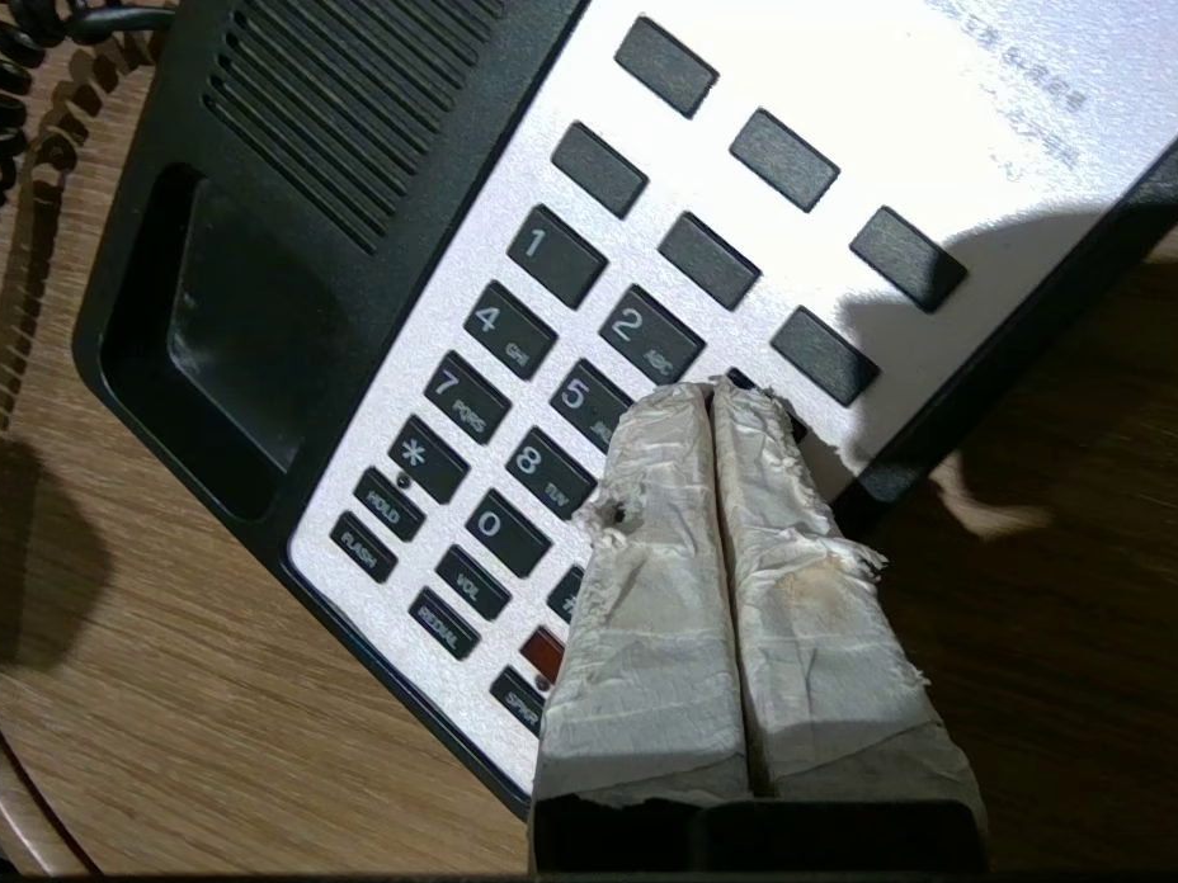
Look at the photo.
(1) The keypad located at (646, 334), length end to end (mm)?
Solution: 14 mm
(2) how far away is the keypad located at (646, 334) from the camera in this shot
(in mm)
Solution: 123 mm
